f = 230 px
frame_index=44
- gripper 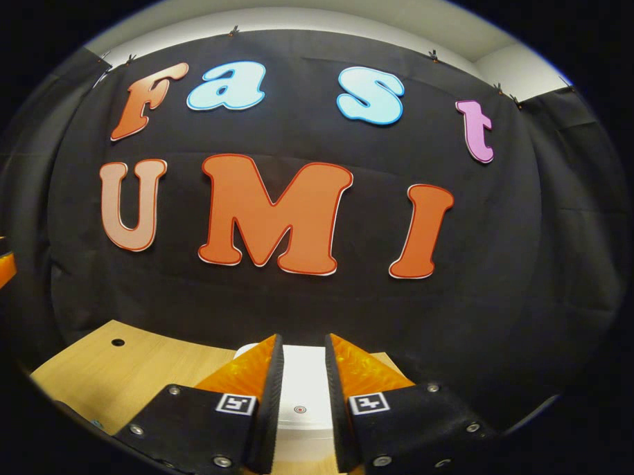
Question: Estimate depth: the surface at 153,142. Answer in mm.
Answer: Approximately 417 mm.

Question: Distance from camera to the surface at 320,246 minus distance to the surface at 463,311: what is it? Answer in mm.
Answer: Approximately -85 mm.

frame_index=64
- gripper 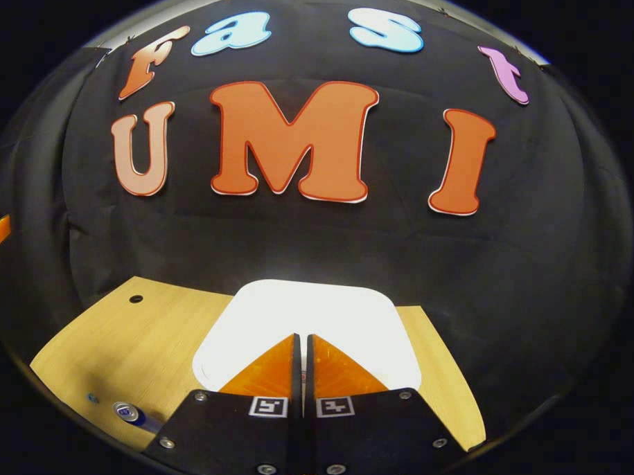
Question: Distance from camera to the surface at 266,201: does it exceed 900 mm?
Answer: No.

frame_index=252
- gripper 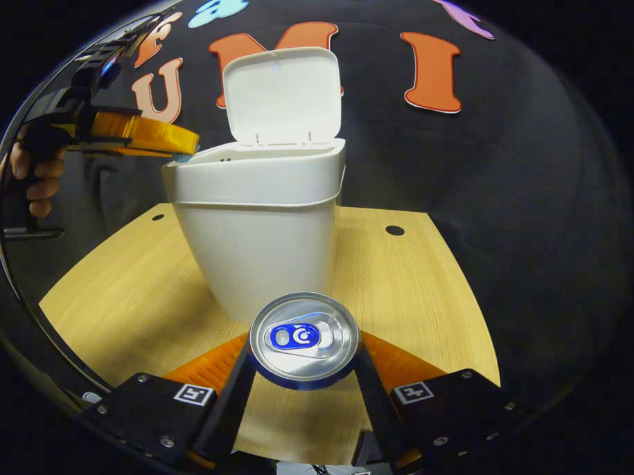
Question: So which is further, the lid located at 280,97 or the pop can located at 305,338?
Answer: The lid.

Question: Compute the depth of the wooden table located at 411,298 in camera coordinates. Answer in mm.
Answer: Approximately 375 mm.

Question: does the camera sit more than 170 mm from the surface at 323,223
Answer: Yes.

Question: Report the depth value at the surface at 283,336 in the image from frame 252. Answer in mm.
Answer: Approximately 113 mm.

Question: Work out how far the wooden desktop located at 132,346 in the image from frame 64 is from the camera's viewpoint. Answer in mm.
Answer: Approximately 337 mm.

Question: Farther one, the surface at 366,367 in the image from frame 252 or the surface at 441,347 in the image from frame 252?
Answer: The surface at 441,347 in the image from frame 252.

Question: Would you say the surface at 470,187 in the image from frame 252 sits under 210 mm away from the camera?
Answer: No.

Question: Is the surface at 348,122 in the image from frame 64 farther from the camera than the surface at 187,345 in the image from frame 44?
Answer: No.

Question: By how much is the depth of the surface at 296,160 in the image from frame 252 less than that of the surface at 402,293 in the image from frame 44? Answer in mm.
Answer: 393 mm.

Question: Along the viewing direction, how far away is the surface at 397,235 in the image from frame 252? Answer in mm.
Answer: Approximately 554 mm.

